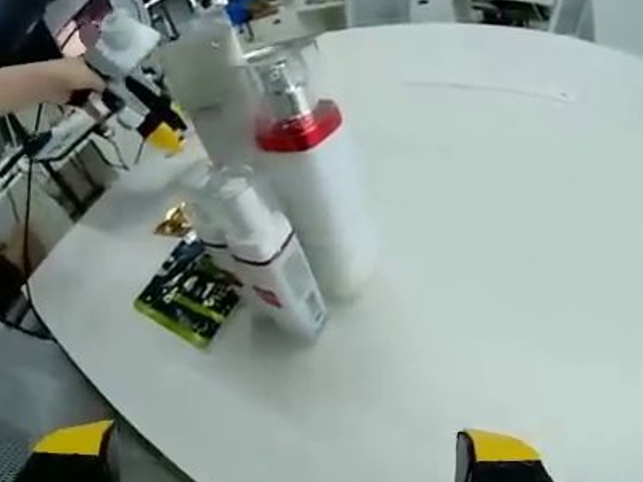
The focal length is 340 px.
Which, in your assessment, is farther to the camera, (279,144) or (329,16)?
(329,16)

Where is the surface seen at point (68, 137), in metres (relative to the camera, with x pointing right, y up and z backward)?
(-0.492, 0.223, -0.516)

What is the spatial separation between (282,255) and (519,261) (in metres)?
0.175

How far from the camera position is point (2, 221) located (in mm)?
1103

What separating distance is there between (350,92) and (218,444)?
52.3 centimetres

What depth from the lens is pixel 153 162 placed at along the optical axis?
0.550 m

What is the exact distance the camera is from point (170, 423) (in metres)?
0.191

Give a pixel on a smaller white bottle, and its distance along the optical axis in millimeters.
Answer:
(268, 261), 162 millimeters

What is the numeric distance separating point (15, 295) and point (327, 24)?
262.7 cm

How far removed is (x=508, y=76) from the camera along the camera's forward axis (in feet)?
1.549

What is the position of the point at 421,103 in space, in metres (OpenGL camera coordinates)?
(0.144, 0.194, -0.438)

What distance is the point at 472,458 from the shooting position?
73 mm

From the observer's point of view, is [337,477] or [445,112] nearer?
[337,477]

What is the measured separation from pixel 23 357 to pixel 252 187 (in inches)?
12.21

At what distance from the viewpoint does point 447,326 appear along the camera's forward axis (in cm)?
20.2

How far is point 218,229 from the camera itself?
17.2 centimetres

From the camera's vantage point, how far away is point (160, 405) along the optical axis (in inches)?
7.98

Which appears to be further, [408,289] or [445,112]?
[445,112]

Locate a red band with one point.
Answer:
(300,131)
